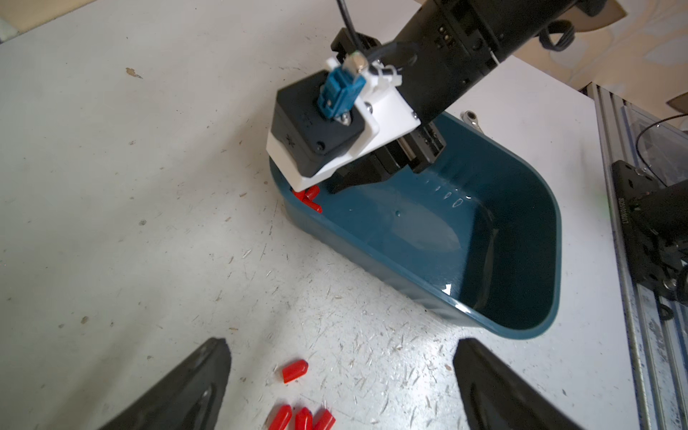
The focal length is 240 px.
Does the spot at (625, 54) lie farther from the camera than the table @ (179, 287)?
yes
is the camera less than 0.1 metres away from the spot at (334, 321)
no
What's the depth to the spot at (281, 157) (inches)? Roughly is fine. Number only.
5
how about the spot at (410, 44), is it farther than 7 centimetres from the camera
yes
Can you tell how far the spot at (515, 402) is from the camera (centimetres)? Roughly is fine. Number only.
6
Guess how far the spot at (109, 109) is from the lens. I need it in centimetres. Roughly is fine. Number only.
23
